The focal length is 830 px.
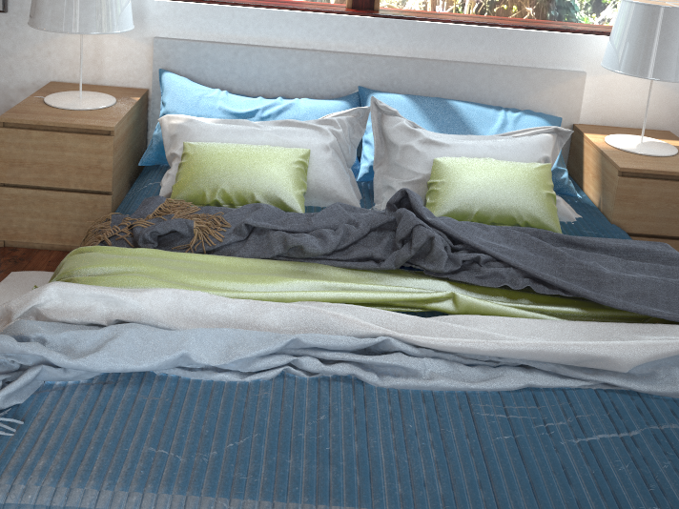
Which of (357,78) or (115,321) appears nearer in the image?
(115,321)

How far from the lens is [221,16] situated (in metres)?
3.44

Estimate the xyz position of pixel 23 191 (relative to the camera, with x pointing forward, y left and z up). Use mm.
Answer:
(3086, 1177, 232)

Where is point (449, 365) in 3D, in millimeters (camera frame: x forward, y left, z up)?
(2103, -264, -258)

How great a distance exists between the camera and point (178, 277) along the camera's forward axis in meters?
2.25

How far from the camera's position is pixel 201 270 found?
233 centimetres

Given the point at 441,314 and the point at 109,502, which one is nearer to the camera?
the point at 109,502

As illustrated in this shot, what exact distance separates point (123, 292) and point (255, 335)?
0.34m

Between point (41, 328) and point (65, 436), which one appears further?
point (41, 328)

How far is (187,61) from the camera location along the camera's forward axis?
3.48m

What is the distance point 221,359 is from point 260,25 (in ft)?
6.22

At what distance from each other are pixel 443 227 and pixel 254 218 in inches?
22.3

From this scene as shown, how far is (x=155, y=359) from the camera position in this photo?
6.34ft

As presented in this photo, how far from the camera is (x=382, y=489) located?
173 centimetres

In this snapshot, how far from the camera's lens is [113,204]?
3.15 metres

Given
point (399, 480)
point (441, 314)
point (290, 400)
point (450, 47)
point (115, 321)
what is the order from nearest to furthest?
point (399, 480), point (290, 400), point (115, 321), point (441, 314), point (450, 47)

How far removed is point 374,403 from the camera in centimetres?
198

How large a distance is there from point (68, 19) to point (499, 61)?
1.80 meters

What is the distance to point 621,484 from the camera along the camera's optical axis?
1.81m

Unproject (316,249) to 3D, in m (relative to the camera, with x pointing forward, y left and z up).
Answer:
(2.42, 0.07, 0.02)

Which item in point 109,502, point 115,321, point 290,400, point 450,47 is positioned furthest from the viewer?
point 450,47

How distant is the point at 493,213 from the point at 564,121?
95 centimetres

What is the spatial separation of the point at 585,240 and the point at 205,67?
1773mm
